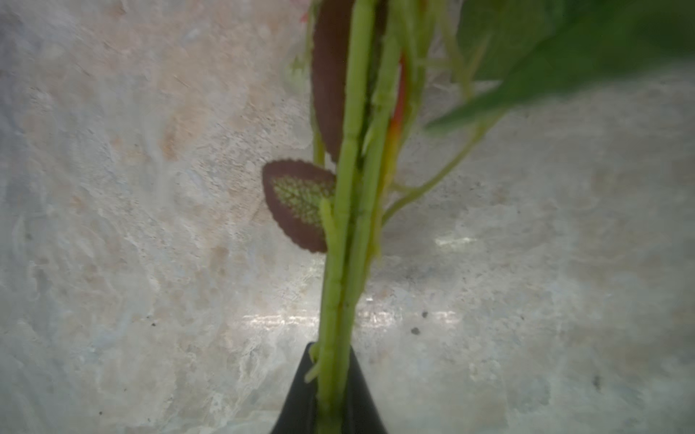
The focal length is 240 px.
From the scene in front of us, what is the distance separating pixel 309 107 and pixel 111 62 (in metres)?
0.108

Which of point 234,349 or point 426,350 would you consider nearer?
point 426,350

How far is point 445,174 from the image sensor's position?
0.340ft

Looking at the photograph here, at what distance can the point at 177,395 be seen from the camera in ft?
0.554

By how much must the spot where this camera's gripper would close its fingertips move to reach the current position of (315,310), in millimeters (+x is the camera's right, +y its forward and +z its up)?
(-10, 36, 3)

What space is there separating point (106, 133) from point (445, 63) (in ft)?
0.573

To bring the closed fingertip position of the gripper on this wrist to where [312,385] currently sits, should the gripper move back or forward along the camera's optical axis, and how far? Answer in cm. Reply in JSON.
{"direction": "back", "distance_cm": 2.2}

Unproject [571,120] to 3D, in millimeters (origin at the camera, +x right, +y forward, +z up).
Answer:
(90, 91, 34)

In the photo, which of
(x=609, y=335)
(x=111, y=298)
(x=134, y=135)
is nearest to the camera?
(x=609, y=335)

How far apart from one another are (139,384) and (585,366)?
10.46 inches

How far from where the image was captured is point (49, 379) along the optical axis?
19.6cm

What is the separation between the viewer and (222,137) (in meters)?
0.122

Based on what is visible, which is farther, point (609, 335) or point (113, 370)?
point (113, 370)

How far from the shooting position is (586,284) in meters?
0.102

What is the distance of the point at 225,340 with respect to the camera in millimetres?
149

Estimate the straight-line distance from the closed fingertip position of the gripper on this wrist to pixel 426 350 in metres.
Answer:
0.056

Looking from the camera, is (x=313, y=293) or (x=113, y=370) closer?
(x=313, y=293)

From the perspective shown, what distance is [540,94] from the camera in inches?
3.58

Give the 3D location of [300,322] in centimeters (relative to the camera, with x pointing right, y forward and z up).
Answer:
(-1.8, 13.5, -5.5)

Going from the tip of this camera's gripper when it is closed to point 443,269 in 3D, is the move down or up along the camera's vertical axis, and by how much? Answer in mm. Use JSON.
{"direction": "up", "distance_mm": 28}

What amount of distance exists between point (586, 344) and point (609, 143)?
80 mm

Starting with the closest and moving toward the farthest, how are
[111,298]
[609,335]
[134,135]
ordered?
[609,335]
[134,135]
[111,298]

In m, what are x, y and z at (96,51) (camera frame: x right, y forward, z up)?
(-0.123, 0.126, 0.080)

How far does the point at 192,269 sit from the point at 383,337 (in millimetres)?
114

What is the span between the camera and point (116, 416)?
18.9cm

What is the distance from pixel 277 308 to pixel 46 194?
0.164 meters

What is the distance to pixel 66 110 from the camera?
0.137 meters
